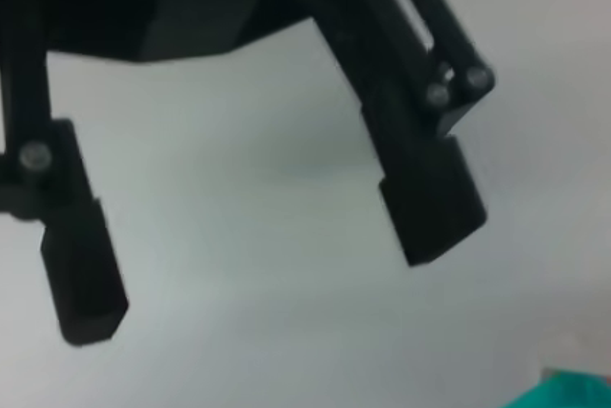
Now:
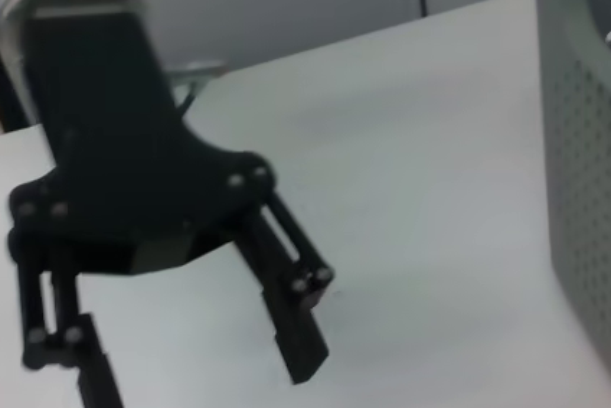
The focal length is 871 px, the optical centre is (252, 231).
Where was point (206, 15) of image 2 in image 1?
out of view
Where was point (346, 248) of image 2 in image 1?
[496, 45]
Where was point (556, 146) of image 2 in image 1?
out of view
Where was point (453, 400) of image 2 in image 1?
out of view
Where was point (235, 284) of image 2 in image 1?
[330, 83]
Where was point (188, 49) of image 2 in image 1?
out of view
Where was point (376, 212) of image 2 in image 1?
out of view
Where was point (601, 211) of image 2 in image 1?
out of view
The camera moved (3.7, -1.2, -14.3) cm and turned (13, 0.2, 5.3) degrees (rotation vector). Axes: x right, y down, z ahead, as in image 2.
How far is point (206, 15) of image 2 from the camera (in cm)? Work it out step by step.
Match in image 1: out of view, so can't triangulate
Estimated depth ≈ 78.2 cm
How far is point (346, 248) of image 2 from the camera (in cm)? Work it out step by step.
Match in image 1: (496, 45)
Lens distortion: small
Without the rotation = (496, 45) rotated by (-13, -0.2, -5.3) degrees = (478, 224)
Parallax in x = 478 − 346 = 132 px
Pixels from centre = 478 − 252 = 226 px
Depth = (focal length × move right − pixels from centre × move ahead) ÷ parallax = (871 × 3.7 − 226 × (-14.3)) ÷ 132 = (3222.7 − (-3231.8)) ÷ 132 = 6454.5 ÷ 132 = 48.9 cm
